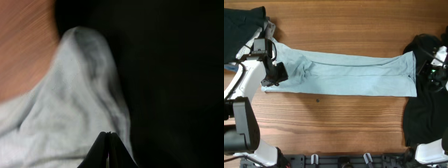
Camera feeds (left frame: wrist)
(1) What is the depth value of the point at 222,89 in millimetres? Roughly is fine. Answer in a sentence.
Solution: The distance between the lens and the point at 222,89 is 112 millimeters.
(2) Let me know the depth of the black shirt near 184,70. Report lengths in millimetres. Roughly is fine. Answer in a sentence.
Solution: The z-distance from the camera to the black shirt near 184,70 is 122 millimeters.
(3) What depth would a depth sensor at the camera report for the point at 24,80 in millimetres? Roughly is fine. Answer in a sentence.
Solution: The z-distance from the camera to the point at 24,80 is 199 millimeters.
